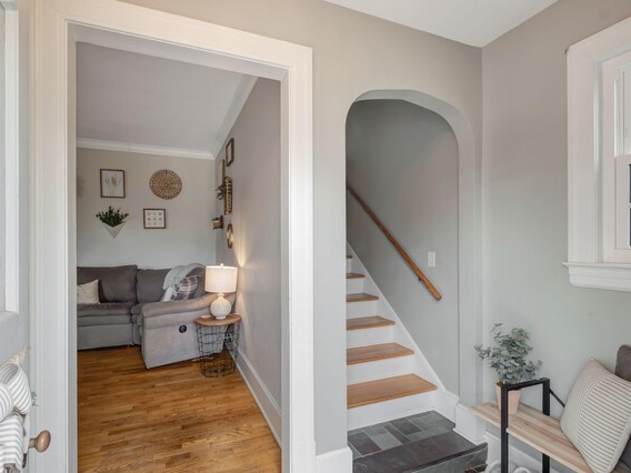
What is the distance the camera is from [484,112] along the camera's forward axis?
2.20m

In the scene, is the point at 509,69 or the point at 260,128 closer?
the point at 509,69

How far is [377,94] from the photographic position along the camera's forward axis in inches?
78.7

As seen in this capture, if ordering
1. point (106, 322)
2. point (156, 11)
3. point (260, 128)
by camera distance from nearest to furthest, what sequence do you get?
point (156, 11) → point (260, 128) → point (106, 322)

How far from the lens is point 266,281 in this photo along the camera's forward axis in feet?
8.17

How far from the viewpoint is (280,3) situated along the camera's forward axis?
5.56 ft

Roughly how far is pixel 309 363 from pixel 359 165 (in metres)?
2.40

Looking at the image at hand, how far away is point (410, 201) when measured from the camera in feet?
9.28

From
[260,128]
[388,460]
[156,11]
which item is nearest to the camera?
[156,11]

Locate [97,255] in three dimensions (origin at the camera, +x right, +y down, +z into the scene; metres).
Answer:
(-3.10, 0.28, 4.84)

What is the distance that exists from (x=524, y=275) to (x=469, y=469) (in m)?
1.15

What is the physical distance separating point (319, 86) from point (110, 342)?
4001 millimetres

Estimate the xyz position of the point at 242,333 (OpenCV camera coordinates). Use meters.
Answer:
(-0.72, 0.96, 3.37)

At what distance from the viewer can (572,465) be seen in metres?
1.37

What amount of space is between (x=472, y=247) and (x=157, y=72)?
2.77m

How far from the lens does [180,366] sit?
3.55 m

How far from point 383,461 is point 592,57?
236 centimetres

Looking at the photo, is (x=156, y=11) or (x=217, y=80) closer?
(x=156, y=11)

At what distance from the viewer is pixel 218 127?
4.20 metres

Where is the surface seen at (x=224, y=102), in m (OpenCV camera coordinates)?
(-0.91, -1.34, 3.42)

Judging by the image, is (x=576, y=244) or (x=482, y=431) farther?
(x=482, y=431)

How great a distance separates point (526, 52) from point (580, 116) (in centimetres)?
54

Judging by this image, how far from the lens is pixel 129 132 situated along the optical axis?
4.39 m
